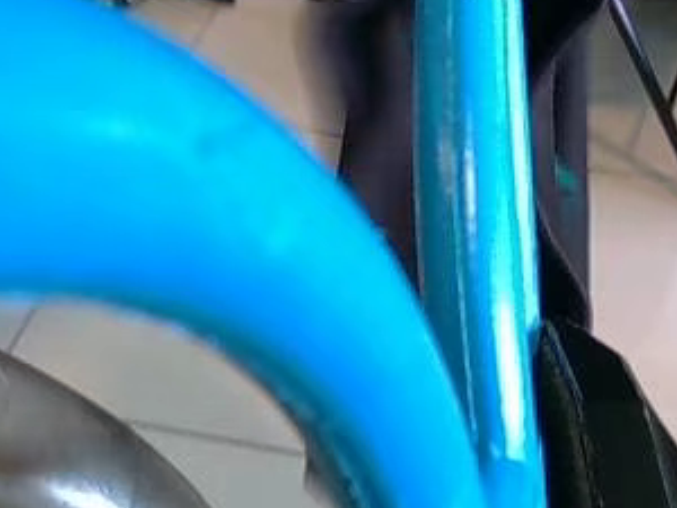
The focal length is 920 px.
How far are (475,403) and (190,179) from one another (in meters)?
0.026

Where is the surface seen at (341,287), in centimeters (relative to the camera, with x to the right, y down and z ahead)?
(0.0, 0.2, 6.0)

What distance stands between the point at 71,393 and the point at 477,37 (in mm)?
505

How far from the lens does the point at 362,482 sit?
63 mm

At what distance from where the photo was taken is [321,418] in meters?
0.063

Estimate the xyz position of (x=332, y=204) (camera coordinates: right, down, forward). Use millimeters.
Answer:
(0, -3, 61)

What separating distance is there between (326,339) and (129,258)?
13 mm

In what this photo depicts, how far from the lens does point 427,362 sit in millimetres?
64

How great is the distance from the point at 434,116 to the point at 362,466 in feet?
0.093

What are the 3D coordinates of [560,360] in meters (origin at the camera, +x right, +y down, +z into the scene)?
(0.020, 0.010, 0.082)

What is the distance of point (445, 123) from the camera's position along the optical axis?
73 millimetres

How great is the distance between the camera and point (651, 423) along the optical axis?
79 mm

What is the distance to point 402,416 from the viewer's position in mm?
62

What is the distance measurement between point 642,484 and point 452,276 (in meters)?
0.024

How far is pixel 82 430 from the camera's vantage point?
528 millimetres

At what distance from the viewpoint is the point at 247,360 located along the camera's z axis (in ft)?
0.206

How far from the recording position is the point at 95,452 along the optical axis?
1.738 ft
